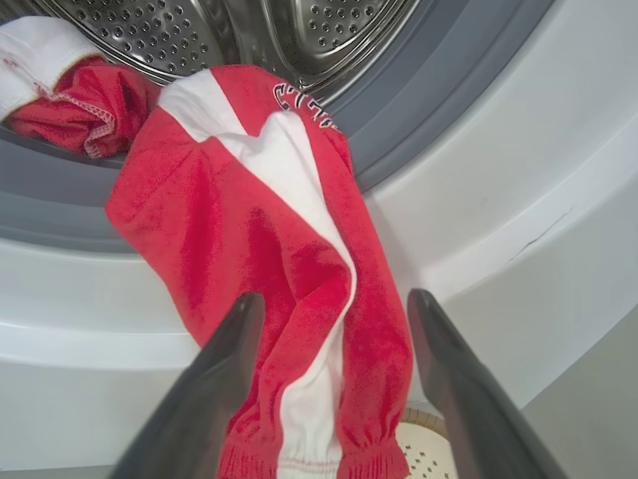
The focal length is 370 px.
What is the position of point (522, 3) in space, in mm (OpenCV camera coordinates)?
(75, -88, 136)

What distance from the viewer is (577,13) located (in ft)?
0.441

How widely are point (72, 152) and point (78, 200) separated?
4.1 centimetres

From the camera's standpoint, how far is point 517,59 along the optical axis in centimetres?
14.7

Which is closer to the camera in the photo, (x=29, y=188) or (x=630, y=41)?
(x=630, y=41)

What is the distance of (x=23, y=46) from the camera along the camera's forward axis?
19.6cm

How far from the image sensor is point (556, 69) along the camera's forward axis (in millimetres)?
148

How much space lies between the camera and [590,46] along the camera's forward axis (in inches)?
5.52

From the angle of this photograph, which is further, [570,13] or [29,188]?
[29,188]

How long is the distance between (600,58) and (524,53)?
30mm

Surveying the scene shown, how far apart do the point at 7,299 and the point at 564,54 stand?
12.40 inches

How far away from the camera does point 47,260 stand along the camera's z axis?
205mm

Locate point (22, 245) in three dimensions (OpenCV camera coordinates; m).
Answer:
(-0.159, 0.003, 0.198)

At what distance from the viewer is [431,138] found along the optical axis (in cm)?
17.1

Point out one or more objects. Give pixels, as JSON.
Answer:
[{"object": "drum", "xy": [192, 18]}]

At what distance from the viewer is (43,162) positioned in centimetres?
20.1
